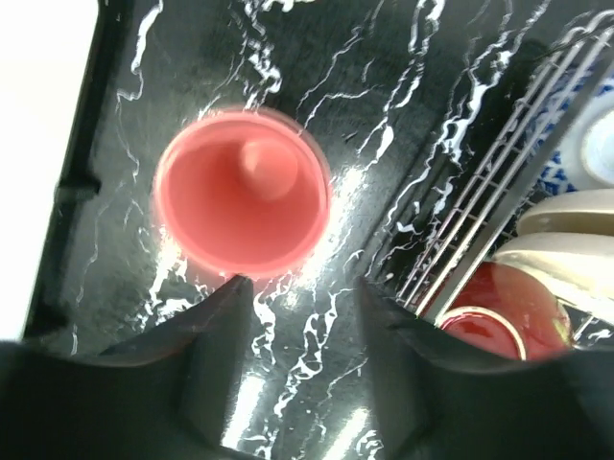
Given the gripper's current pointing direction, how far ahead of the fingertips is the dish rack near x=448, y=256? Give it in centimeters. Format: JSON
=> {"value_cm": 12.3}
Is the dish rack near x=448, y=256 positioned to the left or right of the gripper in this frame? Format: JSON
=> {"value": "right"}
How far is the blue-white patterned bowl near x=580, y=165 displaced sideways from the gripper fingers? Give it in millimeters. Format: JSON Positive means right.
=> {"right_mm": 165}
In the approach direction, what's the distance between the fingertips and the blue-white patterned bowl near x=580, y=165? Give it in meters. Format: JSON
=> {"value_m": 0.094}
